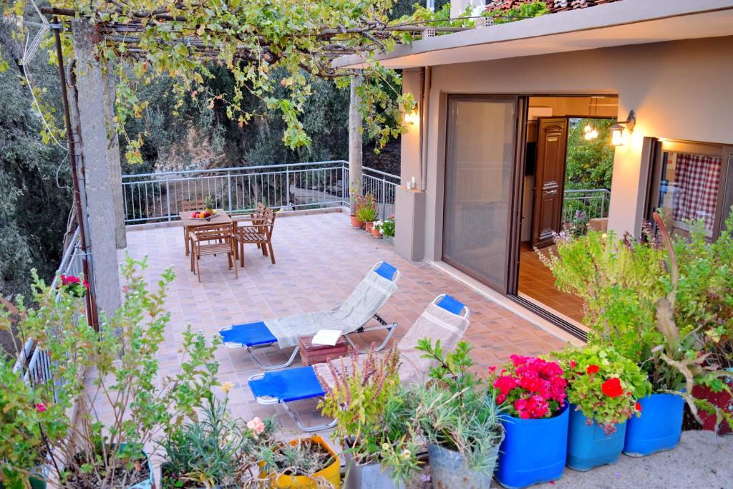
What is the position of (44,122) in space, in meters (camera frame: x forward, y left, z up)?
(6.39, 3.24, 1.23)

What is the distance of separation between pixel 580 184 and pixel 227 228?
9.83 metres

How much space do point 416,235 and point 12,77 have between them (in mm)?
7622

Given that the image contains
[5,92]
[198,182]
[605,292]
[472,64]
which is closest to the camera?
[605,292]

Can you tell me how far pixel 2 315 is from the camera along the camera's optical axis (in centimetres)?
300

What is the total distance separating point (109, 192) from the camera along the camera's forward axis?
594cm

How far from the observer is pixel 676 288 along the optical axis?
148 inches

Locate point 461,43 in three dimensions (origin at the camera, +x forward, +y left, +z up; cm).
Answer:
(595, -89, 188)

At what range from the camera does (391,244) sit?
36.1 ft

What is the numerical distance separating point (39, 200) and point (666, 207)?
12.0m

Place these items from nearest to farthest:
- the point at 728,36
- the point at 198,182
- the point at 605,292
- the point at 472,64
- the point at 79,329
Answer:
the point at 79,329 → the point at 605,292 → the point at 728,36 → the point at 472,64 → the point at 198,182

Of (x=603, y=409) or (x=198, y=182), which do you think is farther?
(x=198, y=182)

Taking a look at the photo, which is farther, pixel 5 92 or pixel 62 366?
pixel 5 92

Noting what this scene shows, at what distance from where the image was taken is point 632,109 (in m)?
5.86

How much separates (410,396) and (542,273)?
20.4 ft

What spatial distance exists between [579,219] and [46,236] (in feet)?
39.8

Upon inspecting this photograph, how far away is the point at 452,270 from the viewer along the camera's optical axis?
30.5 feet

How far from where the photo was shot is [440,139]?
30.6 ft

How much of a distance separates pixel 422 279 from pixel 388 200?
13.5 feet

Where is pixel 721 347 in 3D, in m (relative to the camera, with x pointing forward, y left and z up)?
(4.00, -2.24, -0.65)

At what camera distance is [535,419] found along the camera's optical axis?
11.1ft

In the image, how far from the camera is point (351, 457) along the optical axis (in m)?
3.31

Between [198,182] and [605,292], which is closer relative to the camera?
[605,292]
